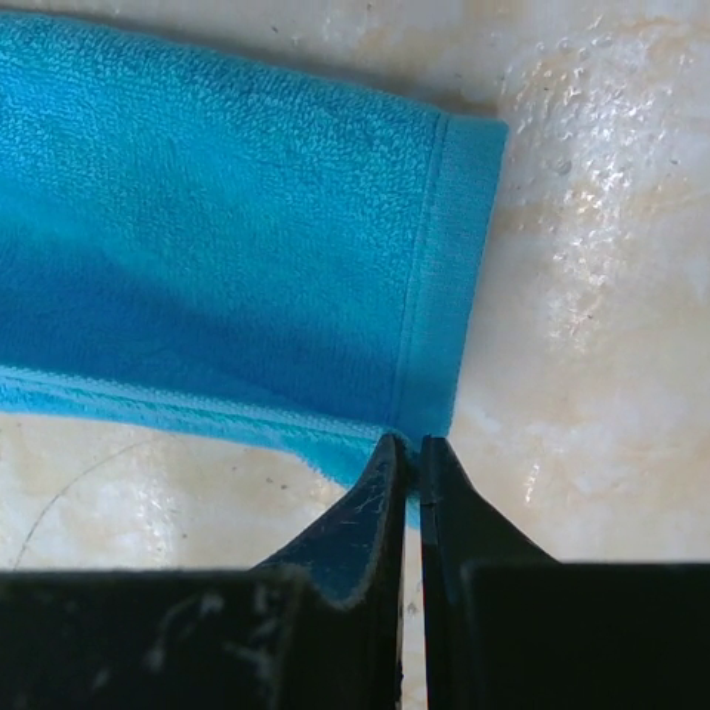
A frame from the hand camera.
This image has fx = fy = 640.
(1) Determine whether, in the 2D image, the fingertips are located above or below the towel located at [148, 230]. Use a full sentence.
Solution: The fingertips appear below the towel located at [148, 230] in the 2D image.
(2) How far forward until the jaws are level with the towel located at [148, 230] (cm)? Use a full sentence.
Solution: Along the gripper's pointing direction, the towel located at [148, 230] lies ahead of the fingertips by 5.6 cm.
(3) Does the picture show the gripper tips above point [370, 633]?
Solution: Yes.
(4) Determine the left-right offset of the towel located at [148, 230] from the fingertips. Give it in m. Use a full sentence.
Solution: The side offset from the fingertips to the towel located at [148, 230] works out to 0.073 m left.
